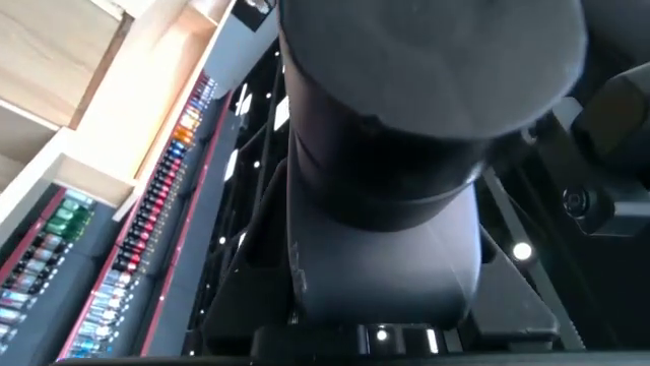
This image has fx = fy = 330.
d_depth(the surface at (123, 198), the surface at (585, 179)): 740 millimetres
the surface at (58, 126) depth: 710 millimetres
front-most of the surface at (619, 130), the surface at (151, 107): the surface at (619, 130)
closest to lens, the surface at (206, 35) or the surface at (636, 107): the surface at (636, 107)
